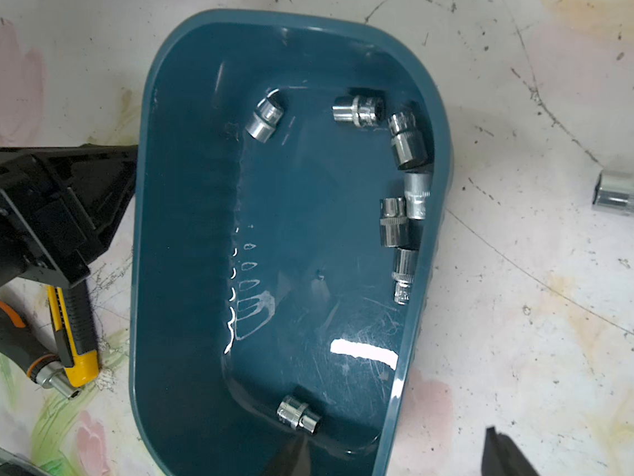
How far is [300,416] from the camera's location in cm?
25.1

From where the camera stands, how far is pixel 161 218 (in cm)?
23.4

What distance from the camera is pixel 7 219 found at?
23.9 cm

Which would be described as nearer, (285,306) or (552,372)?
(552,372)

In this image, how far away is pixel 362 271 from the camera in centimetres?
22.9

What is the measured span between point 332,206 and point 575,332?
0.152 metres

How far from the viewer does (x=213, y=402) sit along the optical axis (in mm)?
279

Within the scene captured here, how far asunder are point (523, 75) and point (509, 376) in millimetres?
149

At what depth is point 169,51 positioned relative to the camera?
20.2 centimetres

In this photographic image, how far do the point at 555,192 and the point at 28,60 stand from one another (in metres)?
0.442

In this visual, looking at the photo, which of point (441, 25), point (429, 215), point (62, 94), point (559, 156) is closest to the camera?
point (429, 215)

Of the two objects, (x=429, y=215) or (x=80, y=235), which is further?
(x=80, y=235)

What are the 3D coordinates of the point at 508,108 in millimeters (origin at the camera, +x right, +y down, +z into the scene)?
(98, -62, 177)

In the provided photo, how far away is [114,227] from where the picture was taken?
27.8 centimetres

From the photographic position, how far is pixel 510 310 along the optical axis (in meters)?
0.186

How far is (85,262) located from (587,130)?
28.7 cm

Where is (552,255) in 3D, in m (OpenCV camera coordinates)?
(0.121, 0.008, 0.172)

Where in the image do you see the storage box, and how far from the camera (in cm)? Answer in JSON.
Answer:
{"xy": [314, 266], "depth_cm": 24.8}
